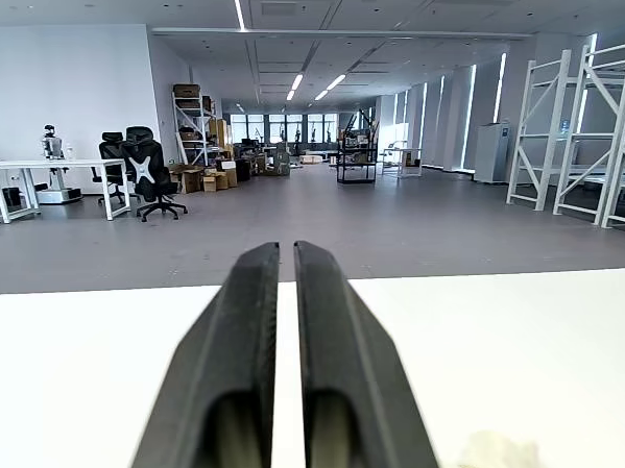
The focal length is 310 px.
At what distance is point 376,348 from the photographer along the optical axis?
0.196 feet

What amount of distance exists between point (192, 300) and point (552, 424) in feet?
1.374

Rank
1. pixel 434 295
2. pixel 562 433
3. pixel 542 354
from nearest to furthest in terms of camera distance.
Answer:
pixel 562 433 → pixel 542 354 → pixel 434 295

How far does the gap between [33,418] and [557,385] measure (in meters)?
0.467

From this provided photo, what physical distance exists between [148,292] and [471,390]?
0.437 metres

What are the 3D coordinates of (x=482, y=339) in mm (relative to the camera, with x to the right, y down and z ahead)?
(197, 122, 363)

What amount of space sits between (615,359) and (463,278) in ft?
0.711

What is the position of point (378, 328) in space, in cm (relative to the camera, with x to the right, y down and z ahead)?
(1.3, 2.0, 6.4)

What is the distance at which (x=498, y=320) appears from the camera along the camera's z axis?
404 mm

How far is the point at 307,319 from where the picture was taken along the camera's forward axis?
6.2 cm

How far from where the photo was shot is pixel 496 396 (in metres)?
0.281

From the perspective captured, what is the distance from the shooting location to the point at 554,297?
1.515 feet

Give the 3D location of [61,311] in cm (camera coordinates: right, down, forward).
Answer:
(-33.8, 10.4, 41.8)

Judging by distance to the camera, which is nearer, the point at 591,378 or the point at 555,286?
the point at 591,378

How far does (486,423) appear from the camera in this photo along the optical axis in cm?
25.0

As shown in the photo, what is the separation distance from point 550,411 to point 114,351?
1.397 feet

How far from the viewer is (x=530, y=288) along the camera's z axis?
0.492m

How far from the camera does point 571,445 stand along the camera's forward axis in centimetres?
22.9

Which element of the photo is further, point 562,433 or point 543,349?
point 543,349

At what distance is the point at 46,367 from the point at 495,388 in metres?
0.444

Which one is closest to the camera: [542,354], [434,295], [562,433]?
[562,433]

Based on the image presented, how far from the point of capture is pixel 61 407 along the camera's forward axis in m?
0.266

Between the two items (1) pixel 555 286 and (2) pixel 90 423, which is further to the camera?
(1) pixel 555 286
